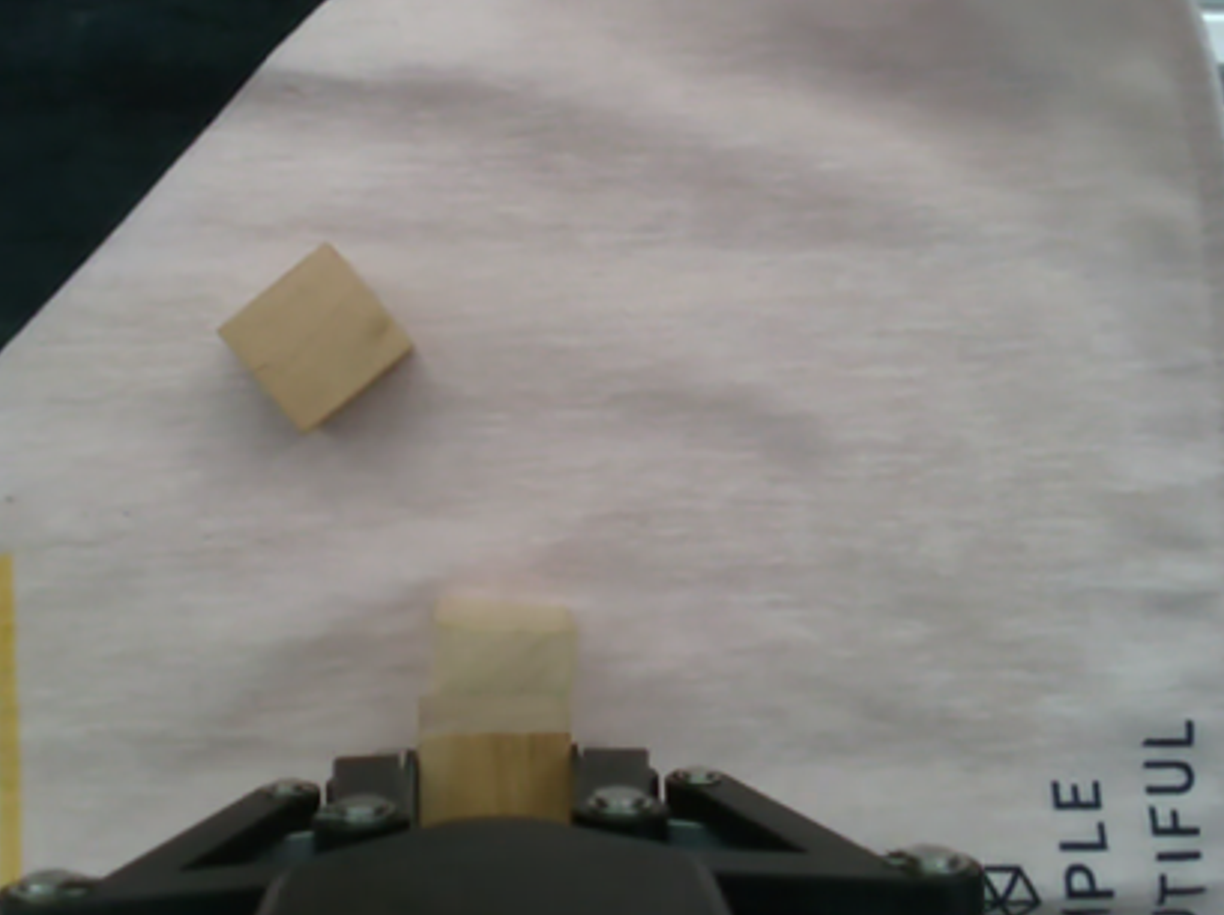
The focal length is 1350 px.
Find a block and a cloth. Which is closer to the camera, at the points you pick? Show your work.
Block: pixel (315, 339), depth ~ 28.4 cm
Cloth: pixel (749, 145), depth ~ 31.4 cm
Comparison: 28.4 < 31.4
Closer to the camera: block
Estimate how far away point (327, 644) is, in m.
0.31
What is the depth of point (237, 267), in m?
0.31
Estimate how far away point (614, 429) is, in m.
0.32
